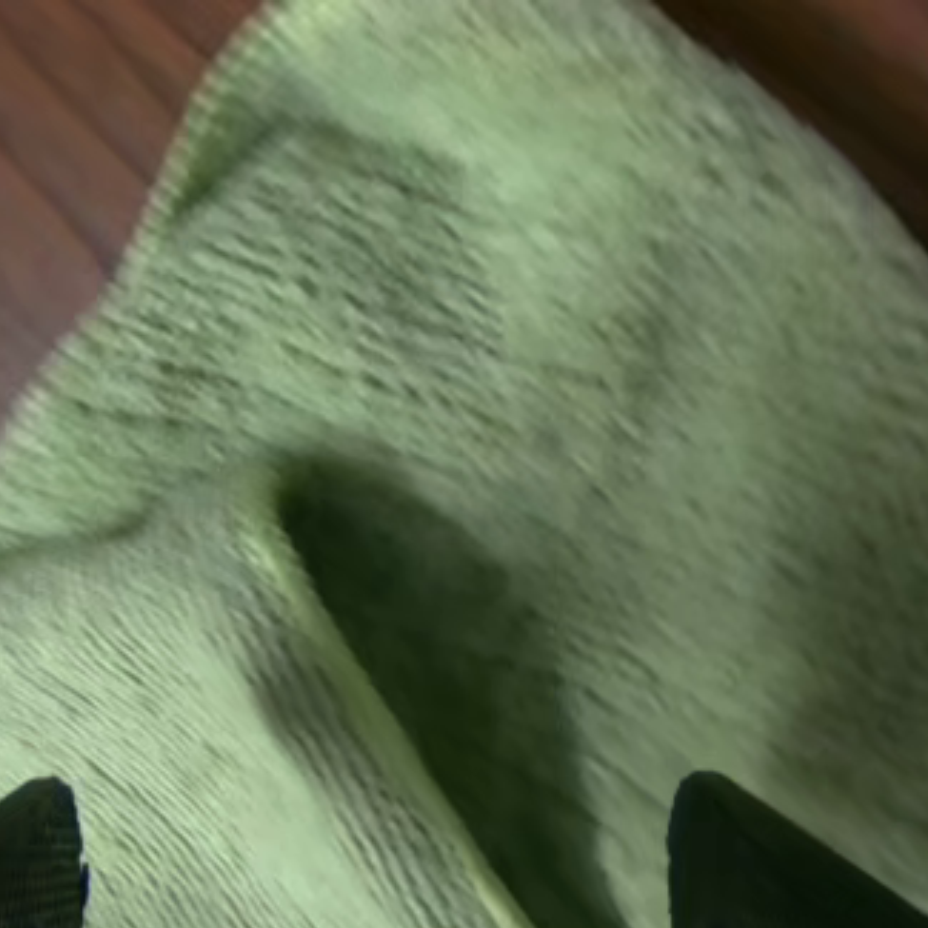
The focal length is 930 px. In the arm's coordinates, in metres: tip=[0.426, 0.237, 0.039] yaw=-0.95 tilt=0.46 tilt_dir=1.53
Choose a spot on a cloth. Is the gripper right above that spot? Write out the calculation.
Cloth: pixel (603, 429)
Spot straight below the gripper: (417, 778)
Offset right in the picture ≈ 0.018 m
Offset up in the picture ≈ 0.041 m
Picture right, in the arm's axes = (cos(yaw), sin(yaw)) = (cos(-0.95), sin(-0.95)) = (0.582, -0.813)
Picture up, in the arm's axes = (-sin(yaw), cos(yaw)) = (0.813, 0.582)
Move = offset right × picture right + offset up × picture up = 0.018 × (0.582, -0.813) + 0.041 × (0.813, 0.582) = (0.044, 0.009) m
Target = tip + move = (0.426, 0.237) + (0.044, 0.009) = (0.470, 0.246) m
Length of the move = √(0.044² + 0.009²) = 0.045 m
Lined up (within 0.02 m)? 0.045 ≥ 0.02, so no
